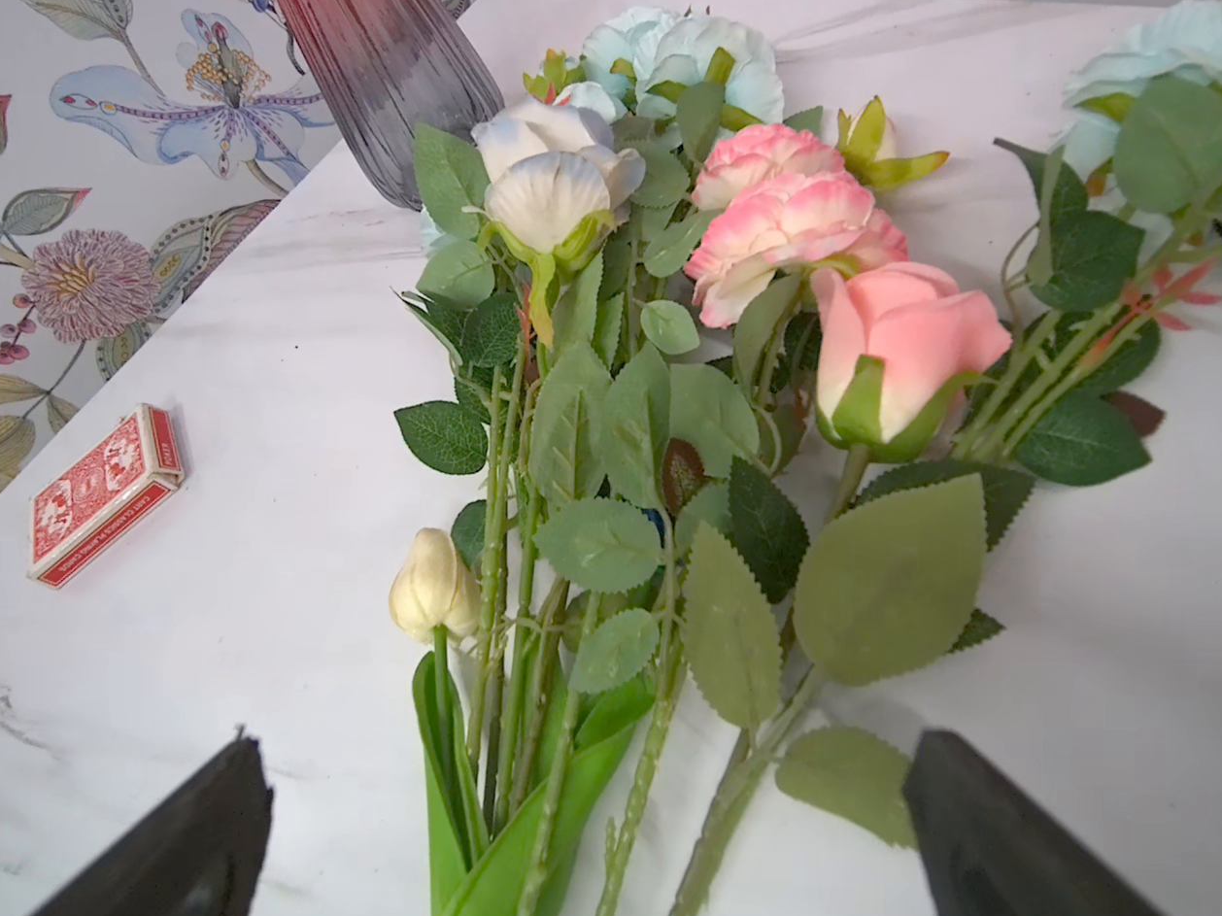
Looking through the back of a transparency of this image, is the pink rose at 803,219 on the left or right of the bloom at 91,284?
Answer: left
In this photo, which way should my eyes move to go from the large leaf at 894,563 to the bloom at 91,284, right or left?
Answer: left
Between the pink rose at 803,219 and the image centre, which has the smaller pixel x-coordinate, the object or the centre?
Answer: the centre
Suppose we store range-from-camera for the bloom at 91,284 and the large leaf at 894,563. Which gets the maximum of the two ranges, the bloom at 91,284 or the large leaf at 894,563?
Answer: the bloom
